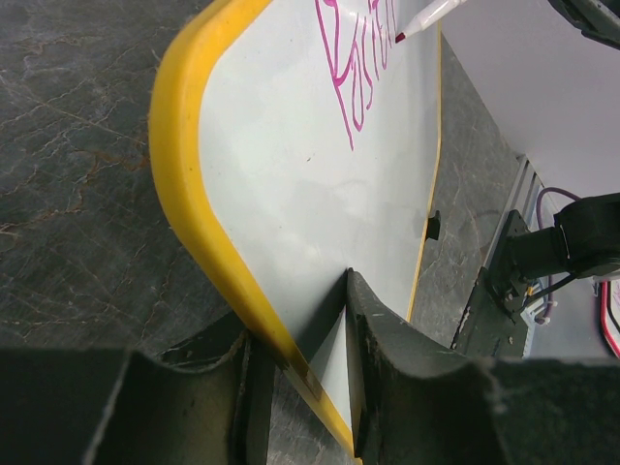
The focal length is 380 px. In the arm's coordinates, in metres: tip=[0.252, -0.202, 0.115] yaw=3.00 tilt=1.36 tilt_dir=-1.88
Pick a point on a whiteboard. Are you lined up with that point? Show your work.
Whiteboard: pixel (320, 113)
Spot straight below the gripper: (310, 283)
Offset right in the image ≈ -0.033 m (measured parallel to the ground, though from here the point appears right of the landing spot)
Offset up in the image ≈ 0.033 m
Image right, in the arm's axes = (cos(yaw), sin(yaw)) = (cos(3.00), sin(3.00)) = (-0.990, 0.141)
Image up, in the arm's axes = (-sin(yaw), cos(yaw)) = (-0.141, -0.990)
Move = offset right × image right + offset up × image up = -0.033 × (-0.990, 0.141) + 0.033 × (-0.141, -0.990) = (0.028, -0.037) m
Goal = tip + move = (0.252, -0.202) + (0.028, -0.037) = (0.280, -0.239) m
Distance to move = √(0.028² + (-0.037)²) = 0.046 m
Lined up (within 0.02 m)? 0.046 ≥ 0.02, so no
